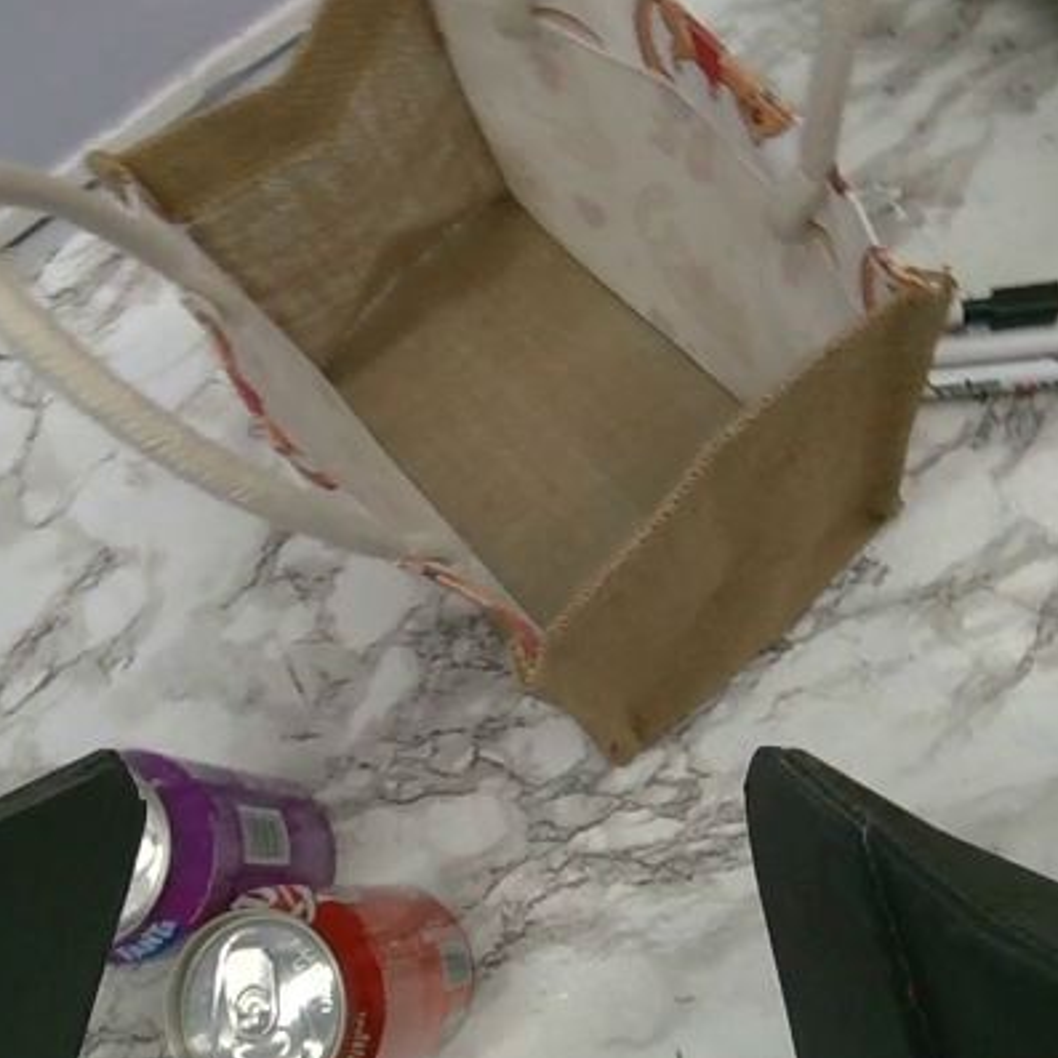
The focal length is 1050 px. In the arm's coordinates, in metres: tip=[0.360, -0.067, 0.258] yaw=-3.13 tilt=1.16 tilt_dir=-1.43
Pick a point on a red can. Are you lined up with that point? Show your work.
Red can: pixel (318, 1003)
Going straight down, the gripper lands at: (654, 866)
Offset right in the image: about -0.077 m
Offset up in the image: about -0.041 m
Image right, in the arm's axes = (cos(yaw), sin(yaw)) = (cos(-3.13), sin(-3.13)) = (-1.000, -0.012)
Image up, in the arm's axes = (-sin(yaw), cos(yaw)) = (0.012, -1.000)
Move = offset right * image right + offset up * image up = -0.077 * (-1.000, -0.012) + (-0.041) * (0.012, -1.000) = (0.077, 0.042) m
Target = tip + move = (0.360, -0.067) + (0.077, 0.042) = (0.437, -0.025) m
Distance to move = sqrt(0.077^2 + 0.042^2) = 0.088 m
Lined up (within 0.02 m)? 0.088 >= 0.02, so no
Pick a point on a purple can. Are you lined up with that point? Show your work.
Purple can: pixel (230, 843)
Going straight down, the gripper lands at: (654, 866)
Offset right in the image: about -0.118 m
Offset up in the image: about 0.004 m
Image right, in the arm's axes = (cos(yaw), sin(yaw)) = (cos(-3.13), sin(-3.13)) = (-1.000, -0.012)
Image up, in the arm's axes = (-sin(yaw), cos(yaw)) = (0.012, -1.000)
Move = offset right * image right + offset up * image up = -0.118 * (-1.000, -0.012) + 0.004 * (0.012, -1.000) = (0.118, -0.003) m
Target = tip + move = (0.360, -0.067) + (0.118, -0.003) = (0.478, -0.070) m
Distance to move = sqrt(0.118^2 + (-0.003)^2) = 0.118 m
Lined up (within 0.02 m)? 0.118 >= 0.02, so no
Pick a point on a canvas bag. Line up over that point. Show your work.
Canvas bag: pixel (550, 387)
Going straight down, the gripper lands at: (654, 866)
Offset right in the image: about -0.032 m
Offset up in the image: about 0.188 m
Image right, in the arm's axes = (cos(yaw), sin(yaw)) = (cos(-3.13), sin(-3.13)) = (-1.000, -0.012)
Image up, in the arm's axes = (-sin(yaw), cos(yaw)) = (0.012, -1.000)
Move = offset right * image right + offset up * image up = -0.032 * (-1.000, -0.012) + 0.188 * (0.012, -1.000) = (0.034, -0.188) m
Target = tip + move = (0.360, -0.067) + (0.034, -0.188) = (0.394, -0.255) m
Distance to move = sqrt(0.034^2 + (-0.188)^2) = 0.191 m
Lined up before moving (within 0.02 m)? 0.191 >= 0.02, so no
